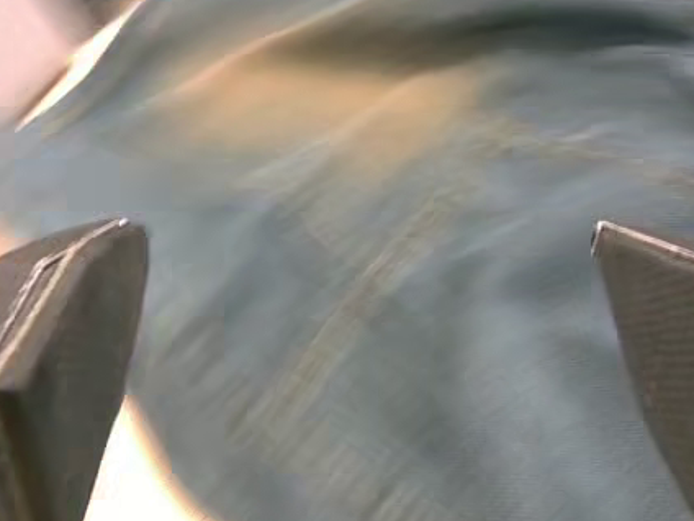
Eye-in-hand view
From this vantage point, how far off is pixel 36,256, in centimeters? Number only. 7.7
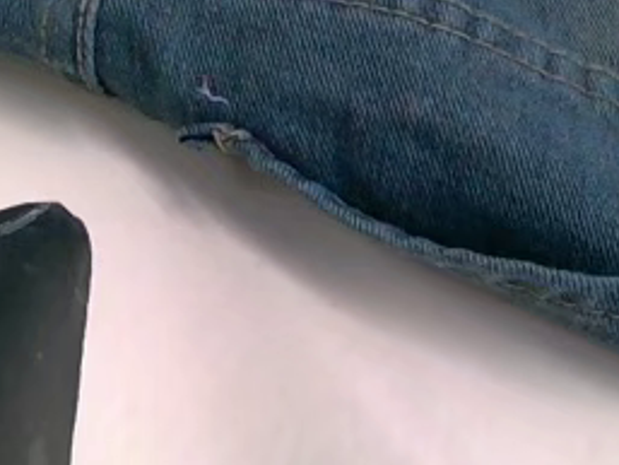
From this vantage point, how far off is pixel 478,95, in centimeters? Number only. 16.6
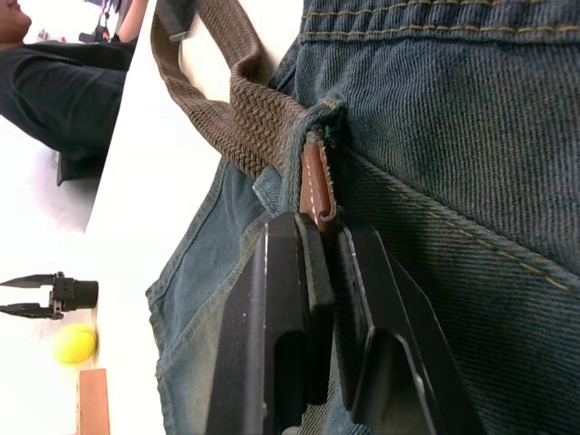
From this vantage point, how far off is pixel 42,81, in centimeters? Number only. 79.8
